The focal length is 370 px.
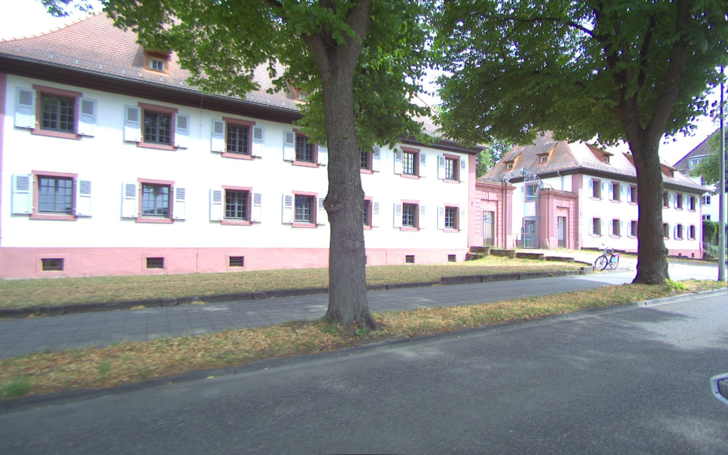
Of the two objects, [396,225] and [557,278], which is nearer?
[557,278]

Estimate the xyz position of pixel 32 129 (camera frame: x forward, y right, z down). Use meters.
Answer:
(13.33, -11.94, -3.48)

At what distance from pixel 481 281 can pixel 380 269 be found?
361 cm

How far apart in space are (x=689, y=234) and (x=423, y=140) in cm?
4777

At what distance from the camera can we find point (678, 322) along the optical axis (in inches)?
261

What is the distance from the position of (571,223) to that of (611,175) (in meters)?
6.78

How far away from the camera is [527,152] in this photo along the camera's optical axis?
3550cm

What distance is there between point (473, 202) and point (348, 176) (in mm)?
20296

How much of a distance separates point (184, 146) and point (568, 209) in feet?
91.8

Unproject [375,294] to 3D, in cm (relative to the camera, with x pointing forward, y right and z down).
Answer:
(876, 21, 145)

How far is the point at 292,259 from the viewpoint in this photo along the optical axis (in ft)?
59.2

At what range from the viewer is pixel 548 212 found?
28395mm

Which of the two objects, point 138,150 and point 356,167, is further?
point 138,150

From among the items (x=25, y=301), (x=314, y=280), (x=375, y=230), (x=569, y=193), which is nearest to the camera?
(x=25, y=301)

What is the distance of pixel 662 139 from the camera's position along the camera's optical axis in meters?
11.2

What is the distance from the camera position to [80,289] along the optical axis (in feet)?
26.9

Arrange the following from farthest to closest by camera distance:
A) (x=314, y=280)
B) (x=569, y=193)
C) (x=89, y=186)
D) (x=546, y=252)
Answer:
(x=569, y=193) > (x=546, y=252) > (x=89, y=186) > (x=314, y=280)

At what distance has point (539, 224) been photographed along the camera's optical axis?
2861 cm

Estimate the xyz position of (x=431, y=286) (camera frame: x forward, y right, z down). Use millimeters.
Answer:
(10187, 1774, 1481)

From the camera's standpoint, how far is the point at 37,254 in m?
13.3

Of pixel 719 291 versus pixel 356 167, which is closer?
pixel 356 167

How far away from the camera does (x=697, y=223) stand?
42547mm

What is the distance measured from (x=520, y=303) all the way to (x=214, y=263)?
42.8 ft
